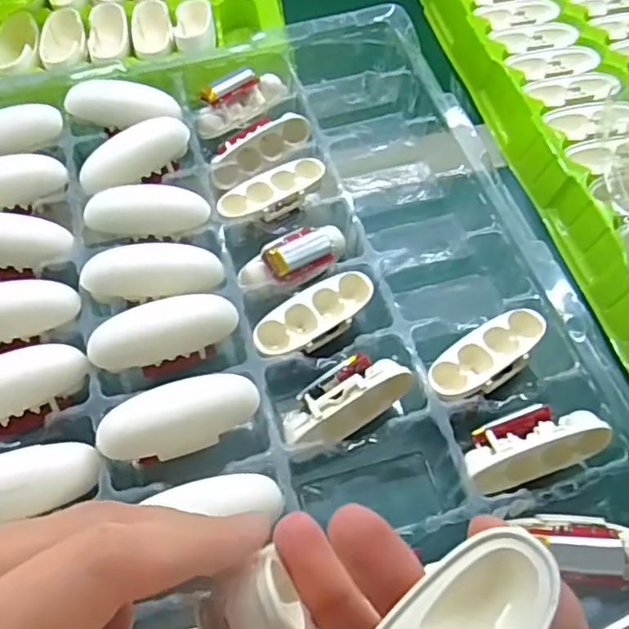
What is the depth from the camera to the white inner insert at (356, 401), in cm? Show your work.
Opposite edges: (287, 444), (397, 362)
Real span across the line of sight ≈ 6.2 cm
Span in pixels = √((397 - 287)² + (444 - 362)²) = 137 px
Focal length ≈ 620 px
Depth = focal length · real span / span in pixels = 620 · 6.2 / 137 = 28.1 cm
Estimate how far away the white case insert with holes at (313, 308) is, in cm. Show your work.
Opposite edges: (258, 351), (371, 280)
Real span across the line of sight ≈ 6.5 cm
Span in pixels = √((371 - 258)² + (351 - 280)²) = 133 px
Depth = focal length · real span / span in pixels = 620 · 6.5 / 133 = 30.3 cm
